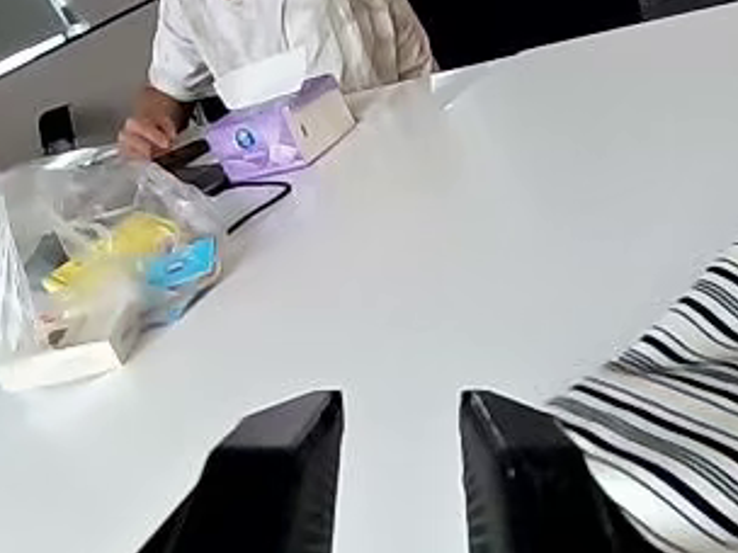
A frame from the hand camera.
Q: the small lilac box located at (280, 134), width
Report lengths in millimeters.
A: I'd estimate 70 millimeters.
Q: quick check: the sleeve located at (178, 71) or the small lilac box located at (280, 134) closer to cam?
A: The closer one is the small lilac box.
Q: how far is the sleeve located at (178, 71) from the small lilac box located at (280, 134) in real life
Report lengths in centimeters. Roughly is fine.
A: Straight line: 49 centimeters.
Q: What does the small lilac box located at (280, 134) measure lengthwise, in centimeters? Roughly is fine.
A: That's around 15 centimeters.
